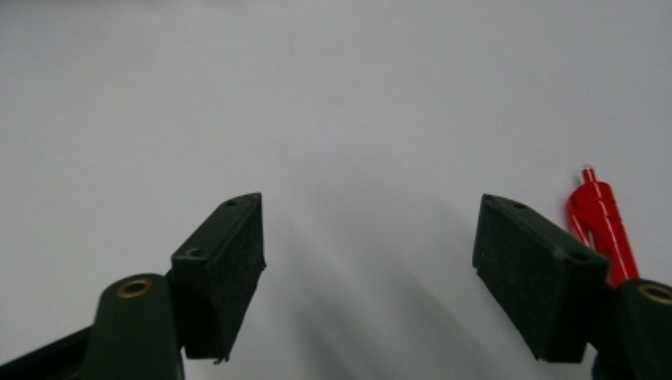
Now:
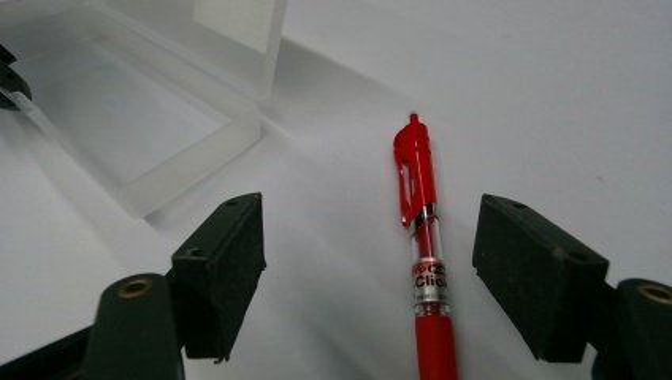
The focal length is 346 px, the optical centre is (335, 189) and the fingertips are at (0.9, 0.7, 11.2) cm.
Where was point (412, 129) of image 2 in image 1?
[594, 188]
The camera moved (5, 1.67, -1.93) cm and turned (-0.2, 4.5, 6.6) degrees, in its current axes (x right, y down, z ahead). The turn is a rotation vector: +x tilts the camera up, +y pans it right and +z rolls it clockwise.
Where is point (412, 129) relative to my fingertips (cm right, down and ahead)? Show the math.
In image 1: (594, 188)
Lens distortion: small
Corrected for the turn = (594, 188) rotated by (0.2, -4.5, -6.6) degrees = (552, 160)
Shift in x = 552 - 412 = 140 px
Pixels from centre = 552 - 335 = 217 px
Depth = (focal length * move right - pixels from centre * move ahead) / shift = (346 * 5 - 217 * (-1.93)) / 140 = (1730 - (-418.81)) / 140 = 2148.81 / 140 = 15.3 cm
Right of the camera = (x - centre x) * depth / focal length = (412 - 335) * 15.3 / 346 = 3.4 cm
Down from the camera = (y - centre y) * depth / focal length = (129 - 189) * 15.3 / 346 = -2.7 cm
Offset = (right, down, depth) - fingertips = (3.4, -2.7, 15.3) - (0.9, 0.7, 11.2) = (2.5, -3.4, 4.1) cm
Would the fingertips close on that exact spot? no
